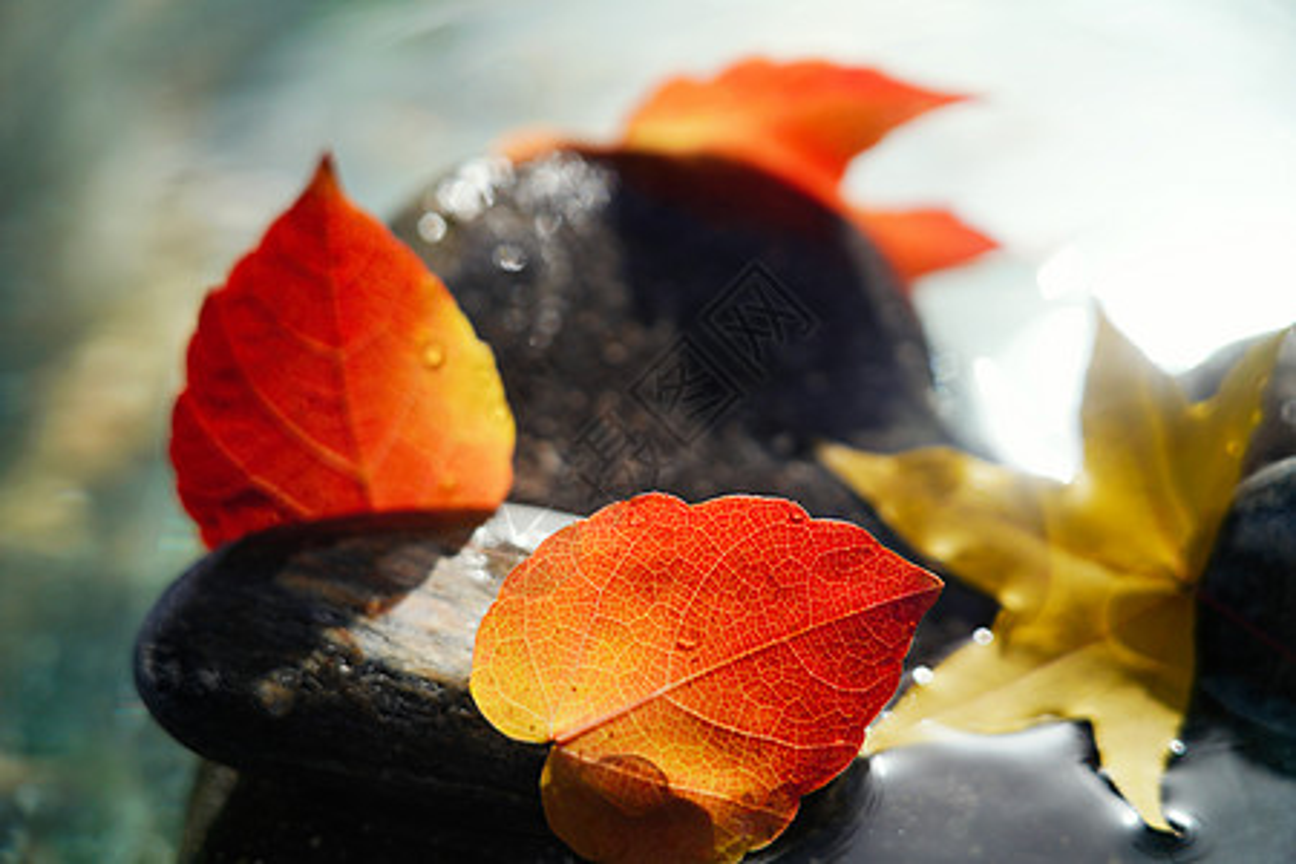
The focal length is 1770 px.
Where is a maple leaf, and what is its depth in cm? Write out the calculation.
Pixel: (1075, 563)
Opposite edges: (995, 730), (1271, 338)
Size in pixels = sqrt((1271 - 995)**2 + (730 - 338)**2) = 479 px
True size ~ 5.7 cm
Distance = focal length * true size / size in pixels = 1770 * 5.7 / 479 = 21.1 cm
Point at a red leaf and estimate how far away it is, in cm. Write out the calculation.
Pixel: (796, 145)
Opposite edges: (508, 139), (992, 243)
Size in pixels = sqrt((992 - 508)**2 + (243 - 139)**2) = 495 px
True size ~ 7.9 cm
Distance = focal length * true size / size in pixels = 1770 * 7.9 / 495 = 28.2 cm
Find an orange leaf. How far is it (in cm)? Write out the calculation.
Pixel: (335, 384)
Opposite edges: (188, 372), (502, 396)
Size in pixels = sqrt((502 - 188)**2 + (396 - 372)**2) = 315 px
True size ~ 3.7 cm
Distance = focal length * true size / size in pixels = 1770 * 3.7 / 315 = 20.8 cm
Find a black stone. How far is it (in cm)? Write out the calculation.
Pixel: (678, 326)
Opposite edges: (396, 223), (948, 436)
Size in pixels = sqrt((948 - 396)**2 + (436 - 223)**2) = 592 px
True size ~ 8.8 cm
Distance = focal length * true size / size in pixels = 1770 * 8.8 / 592 = 26.3 cm
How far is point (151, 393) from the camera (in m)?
0.341
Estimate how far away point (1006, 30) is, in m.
0.356
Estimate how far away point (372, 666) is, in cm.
19.8
